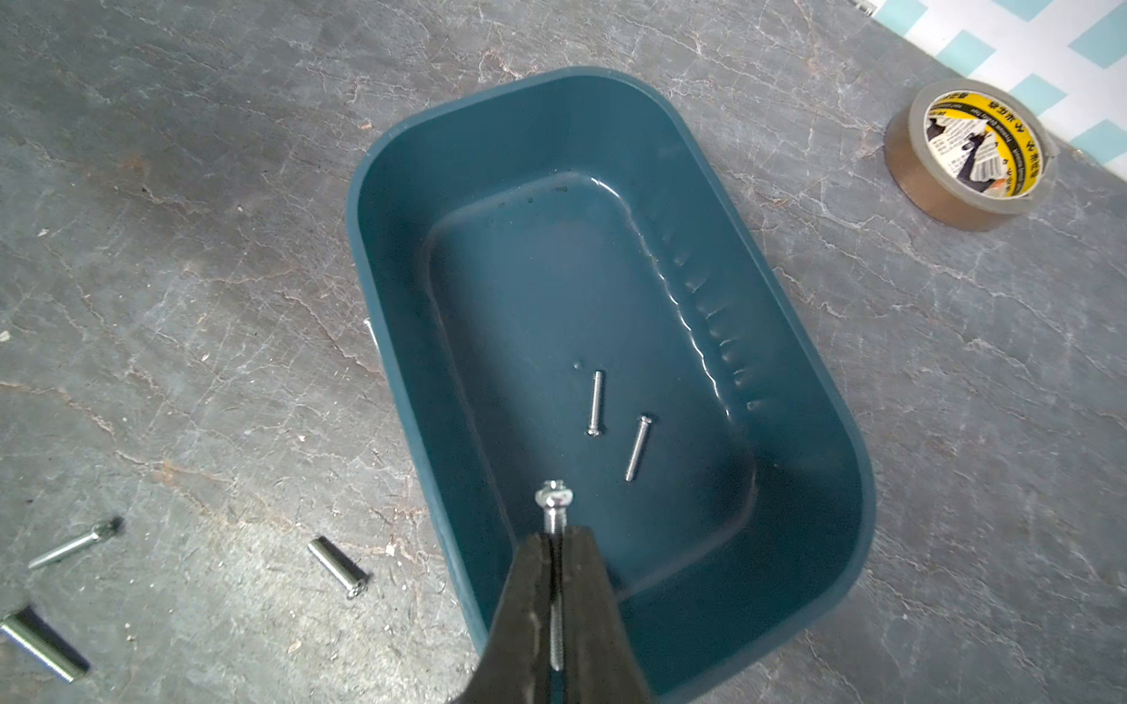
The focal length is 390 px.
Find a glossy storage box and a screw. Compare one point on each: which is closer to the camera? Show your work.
Glossy storage box: pixel (557, 253), depth ~ 24.4 cm
Screw: pixel (643, 419), depth ~ 21.7 cm
Comparison: 21.7 < 24.4
Answer: screw
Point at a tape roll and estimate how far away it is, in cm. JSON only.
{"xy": [995, 145], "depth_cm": 27.1}
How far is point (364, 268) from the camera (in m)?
0.165
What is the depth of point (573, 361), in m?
0.227
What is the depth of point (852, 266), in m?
0.259
